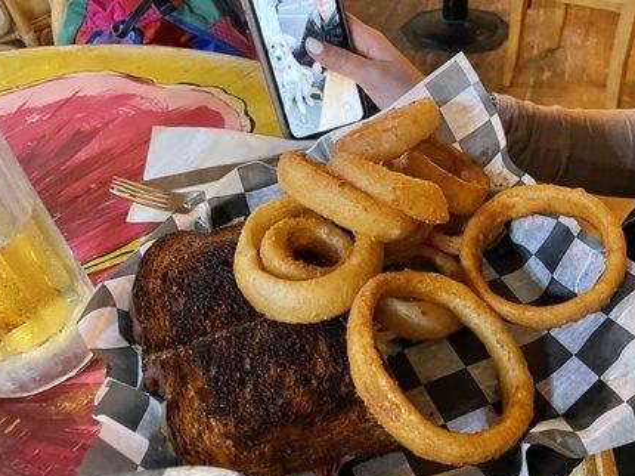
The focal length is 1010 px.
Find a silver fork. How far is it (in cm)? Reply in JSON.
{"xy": [155, 195], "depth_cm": 65.2}
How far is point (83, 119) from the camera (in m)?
0.739
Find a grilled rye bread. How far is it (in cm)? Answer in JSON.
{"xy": [242, 368], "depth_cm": 49.4}
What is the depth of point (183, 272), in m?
0.536
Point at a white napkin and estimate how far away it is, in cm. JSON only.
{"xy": [203, 157], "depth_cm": 68.0}
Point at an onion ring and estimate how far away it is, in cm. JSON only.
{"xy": [400, 405], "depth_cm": 46.9}
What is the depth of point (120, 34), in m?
0.853
